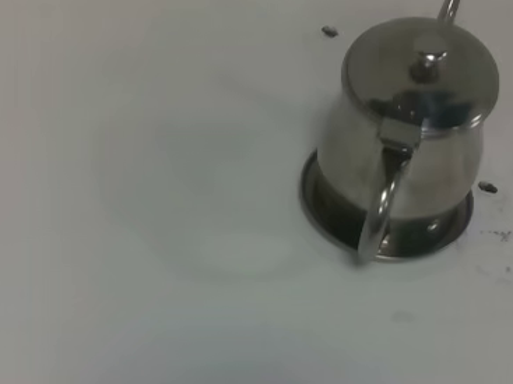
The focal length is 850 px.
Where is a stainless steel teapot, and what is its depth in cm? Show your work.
Location: (400, 148)
Edge pixels: (319, 172), (498, 75)
Size in the image = sqrt((498 - 319)^2 + (172 - 75)^2) = 204 px
True size ≈ 9.9 cm
Depth = focal length * true size / size in the image = 850 * 9.9 / 204 = 41.2 cm
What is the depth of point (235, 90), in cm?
50.7
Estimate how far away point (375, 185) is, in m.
0.394
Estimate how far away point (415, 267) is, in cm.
44.0
